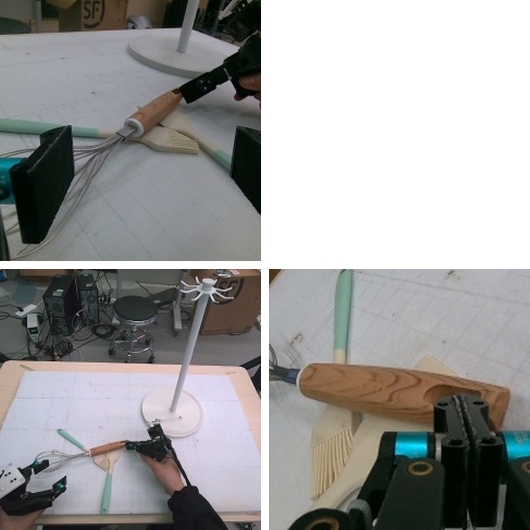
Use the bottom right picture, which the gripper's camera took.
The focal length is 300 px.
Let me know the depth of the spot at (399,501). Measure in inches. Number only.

2.1

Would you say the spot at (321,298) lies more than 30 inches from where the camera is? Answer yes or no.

No.

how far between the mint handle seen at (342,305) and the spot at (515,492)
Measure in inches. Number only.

8.3

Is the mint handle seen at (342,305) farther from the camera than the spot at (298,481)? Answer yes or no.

Yes.

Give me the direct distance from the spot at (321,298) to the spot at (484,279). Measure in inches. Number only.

6.9

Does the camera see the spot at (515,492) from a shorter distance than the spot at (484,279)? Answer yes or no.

Yes.

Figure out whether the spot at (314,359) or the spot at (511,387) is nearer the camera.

spot at (511,387)

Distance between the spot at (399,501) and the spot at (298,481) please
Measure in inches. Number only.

5.4

